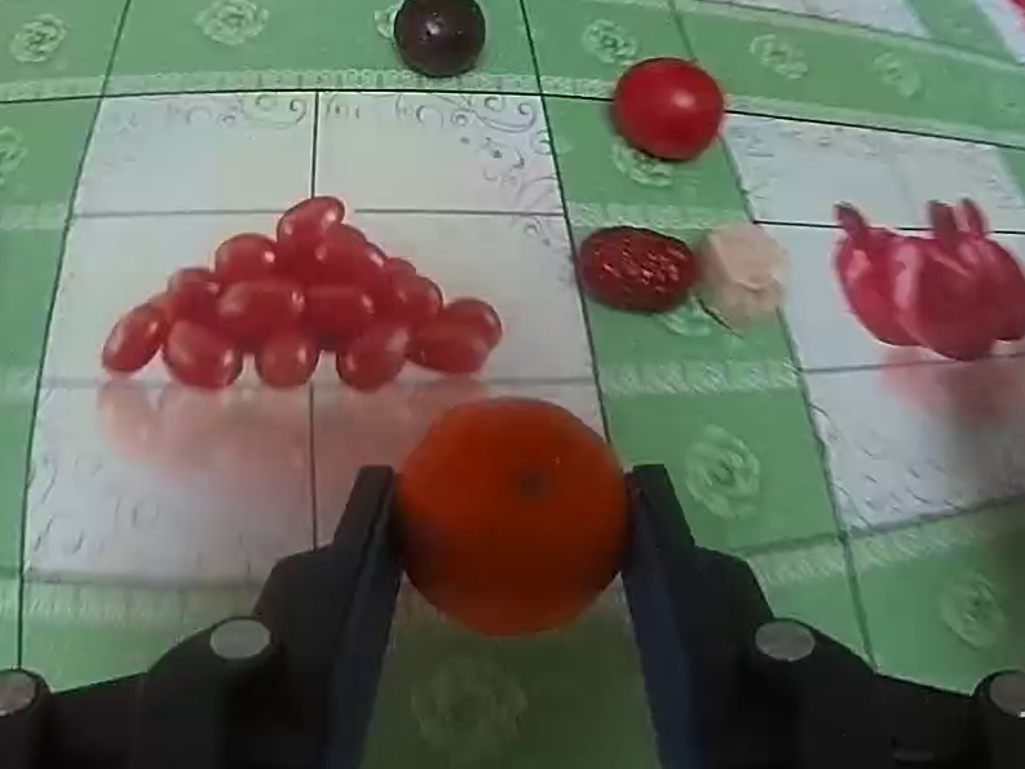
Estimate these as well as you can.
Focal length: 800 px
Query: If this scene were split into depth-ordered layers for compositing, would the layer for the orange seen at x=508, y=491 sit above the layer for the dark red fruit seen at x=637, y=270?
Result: yes
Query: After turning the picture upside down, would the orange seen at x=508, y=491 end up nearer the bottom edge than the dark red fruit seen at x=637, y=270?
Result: no
